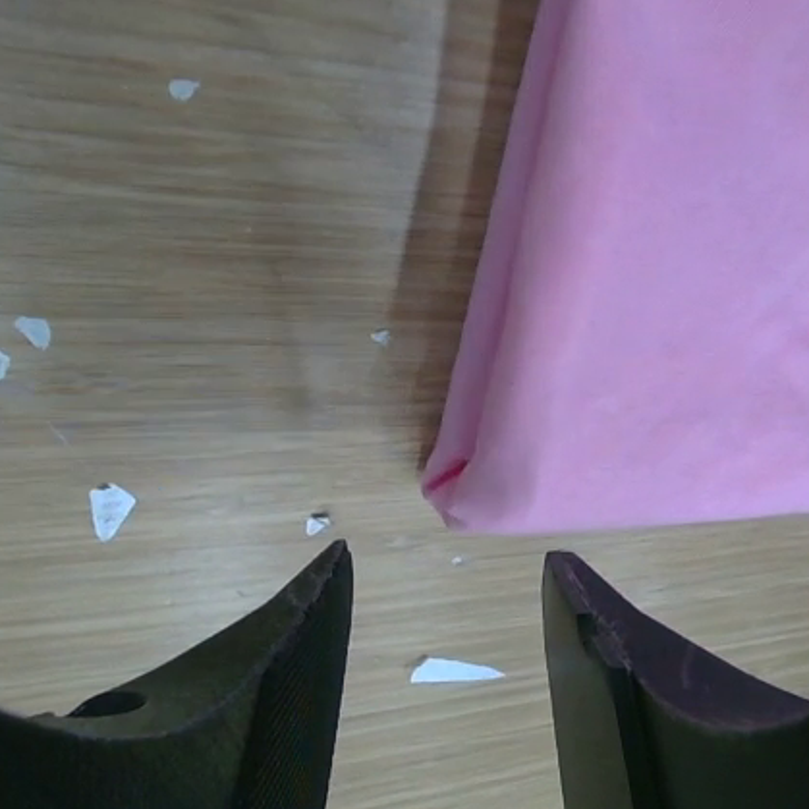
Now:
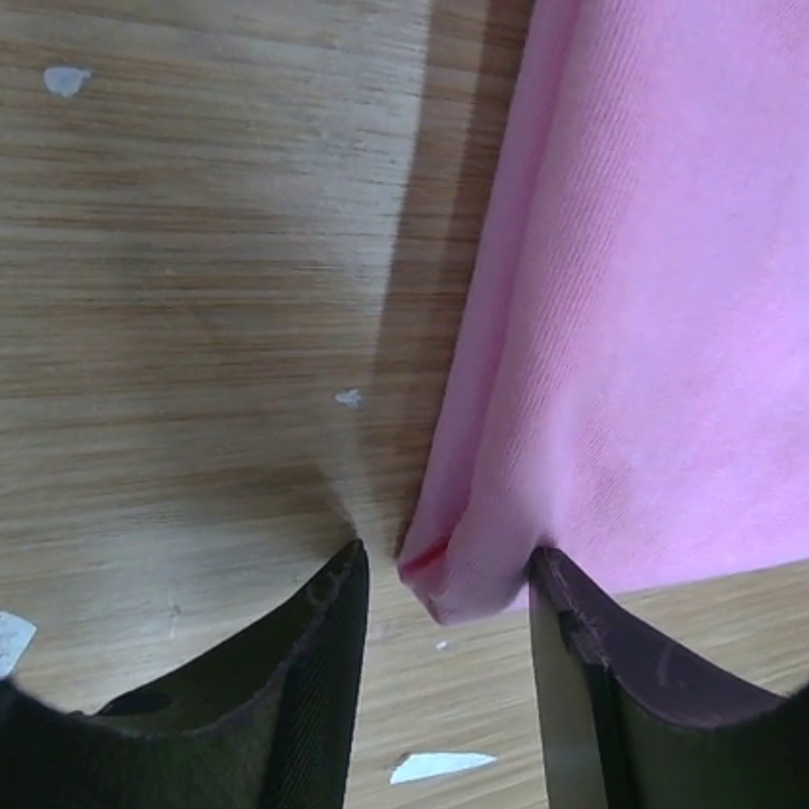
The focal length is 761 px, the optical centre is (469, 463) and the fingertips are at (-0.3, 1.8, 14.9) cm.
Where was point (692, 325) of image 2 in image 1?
[665, 298]
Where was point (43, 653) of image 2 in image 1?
[139, 522]
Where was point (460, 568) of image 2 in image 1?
[471, 496]
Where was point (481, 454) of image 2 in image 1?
[488, 401]
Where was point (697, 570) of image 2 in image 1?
[679, 514]
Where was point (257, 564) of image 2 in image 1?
[303, 469]
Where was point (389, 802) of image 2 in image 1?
[408, 699]
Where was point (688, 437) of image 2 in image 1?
[665, 394]
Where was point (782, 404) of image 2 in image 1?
[755, 371]
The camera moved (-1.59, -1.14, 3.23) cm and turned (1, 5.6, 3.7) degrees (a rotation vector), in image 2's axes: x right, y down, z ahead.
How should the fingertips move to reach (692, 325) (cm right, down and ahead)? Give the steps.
In image 1: (665, 298)
Lens distortion: small
With the camera's turn undone = (665, 298) rotated by (-1, -5.6, -3.7) degrees = (577, 305)
Disparity in x = 577 - 692 = -115 px
Pixels from centre = 577 - 469 = 108 px
Depth = (focal length * move right - pixels from centre * move ahead) / disparity = (761 * (-1.59) - 108 * 3.23) / (-115) = (-1209.99 - 348.84) / (-115) = -1558.83 / (-115) = 13.6 cm
Right of the camera = (x - centre x) * depth / focal length = (692 - 469) * 13.6 / 761 = 4.0 cm
Down from the camera = (y - centre y) * depth / focal length = (325 - 463) * 13.6 / 761 = -2.5 cm
Offset = (right, down, depth) - fingertips = (4.0, -2.5, 13.6) - (-0.3, 1.8, 14.9) = (4.3, -4.3, -1.3) cm
Is that point where the fingertips would close? no
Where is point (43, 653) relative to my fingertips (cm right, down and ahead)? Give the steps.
In image 1: (139, 522)
Lens distortion: small
With the camera's turn undone = (139, 522) rotated by (-1, -5.6, -3.7) degrees = (51, 563)
Disparity in y = 563 - 653 = -90 px
Pixels from centre = 563 - 463 = 100 px
Depth = (focal length * move down - pixels from centre * move ahead) / disparity = (761 * (-1.14) - 100 * 3.23) / (-90) = (-867.54 - 323) / (-90) = -1190.54 / (-90) = 13.2 cm
Right of the camera = (x - centre x) * depth / focal length = (43 - 469) * 13.2 / 761 = -7.4 cm
Down from the camera = (y - centre y) * depth / focal length = (653 - 463) * 13.2 / 761 = 3.3 cm
Offset = (right, down, depth) - fingertips = (-7.4, 3.3, 13.2) - (-0.3, 1.8, 14.9) = (-7.1, 1.5, -1.7) cm
Is that point where the fingertips would close? no
